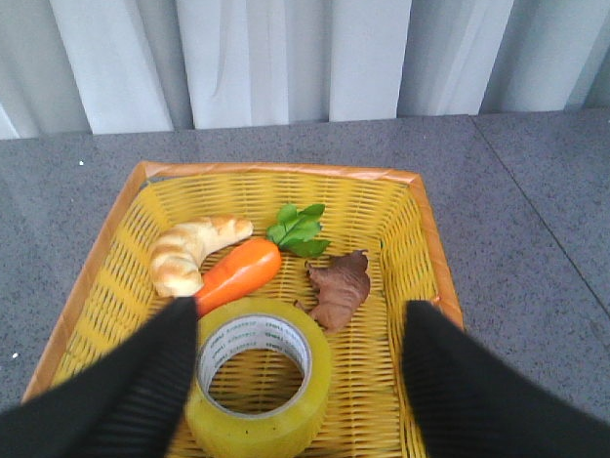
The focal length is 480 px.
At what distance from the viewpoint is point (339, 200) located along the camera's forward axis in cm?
48.9

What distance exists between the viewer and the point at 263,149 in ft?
2.00

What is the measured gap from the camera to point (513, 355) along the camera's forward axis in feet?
1.38

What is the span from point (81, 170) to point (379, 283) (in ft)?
1.23

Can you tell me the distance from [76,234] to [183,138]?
0.19 m

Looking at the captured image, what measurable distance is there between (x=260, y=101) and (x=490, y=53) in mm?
302

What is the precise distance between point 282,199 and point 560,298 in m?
0.28

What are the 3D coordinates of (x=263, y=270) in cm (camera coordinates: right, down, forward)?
(-3.7, 3.6, 42.7)

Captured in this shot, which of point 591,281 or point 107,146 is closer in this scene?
point 591,281

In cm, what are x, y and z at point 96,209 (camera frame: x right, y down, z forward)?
(-22.8, -2.1, 52.6)

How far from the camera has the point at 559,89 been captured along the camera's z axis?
675 millimetres

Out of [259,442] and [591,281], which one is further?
[591,281]

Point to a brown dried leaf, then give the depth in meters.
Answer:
(339, 289), 0.420 meters

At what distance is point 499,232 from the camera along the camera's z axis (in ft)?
1.72

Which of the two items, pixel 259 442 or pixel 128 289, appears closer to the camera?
pixel 259 442

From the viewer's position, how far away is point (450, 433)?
0.09 meters

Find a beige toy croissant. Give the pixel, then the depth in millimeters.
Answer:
(189, 251), 416 millimeters

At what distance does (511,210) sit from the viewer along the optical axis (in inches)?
21.62

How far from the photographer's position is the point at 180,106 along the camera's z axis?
631 millimetres
